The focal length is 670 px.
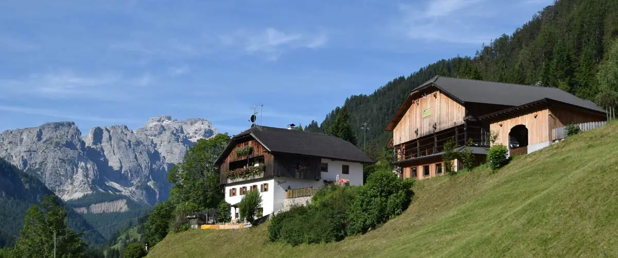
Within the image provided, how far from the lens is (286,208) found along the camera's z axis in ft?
216

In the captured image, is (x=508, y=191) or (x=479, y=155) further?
(x=479, y=155)

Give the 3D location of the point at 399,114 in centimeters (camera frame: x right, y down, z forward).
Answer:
(992, -155, 7356)

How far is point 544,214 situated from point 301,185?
138 feet

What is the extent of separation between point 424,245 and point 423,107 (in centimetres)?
3251

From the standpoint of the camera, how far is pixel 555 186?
112 feet

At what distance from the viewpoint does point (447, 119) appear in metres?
62.8

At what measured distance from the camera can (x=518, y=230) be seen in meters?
30.5

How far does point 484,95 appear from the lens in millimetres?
61656

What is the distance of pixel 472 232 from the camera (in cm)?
3478

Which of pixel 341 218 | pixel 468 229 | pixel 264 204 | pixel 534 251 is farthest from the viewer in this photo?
pixel 264 204

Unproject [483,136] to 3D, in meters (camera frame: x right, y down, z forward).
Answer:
(15.13, 0.65, 58.34)

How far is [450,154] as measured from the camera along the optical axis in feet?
178

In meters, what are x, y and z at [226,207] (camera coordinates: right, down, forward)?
(-9.30, 8.83, 76.31)

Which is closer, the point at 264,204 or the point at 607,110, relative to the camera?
the point at 607,110

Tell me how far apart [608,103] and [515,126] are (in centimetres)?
1133

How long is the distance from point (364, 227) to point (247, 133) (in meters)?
28.1

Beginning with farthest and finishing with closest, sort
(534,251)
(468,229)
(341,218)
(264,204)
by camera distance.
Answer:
(264,204)
(341,218)
(468,229)
(534,251)

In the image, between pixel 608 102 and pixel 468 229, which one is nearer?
pixel 468 229

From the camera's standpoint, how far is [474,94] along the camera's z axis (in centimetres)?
6166

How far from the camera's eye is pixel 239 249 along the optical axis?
59.1 metres

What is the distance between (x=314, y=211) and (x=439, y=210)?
14.6 meters

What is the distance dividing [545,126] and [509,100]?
11264 millimetres
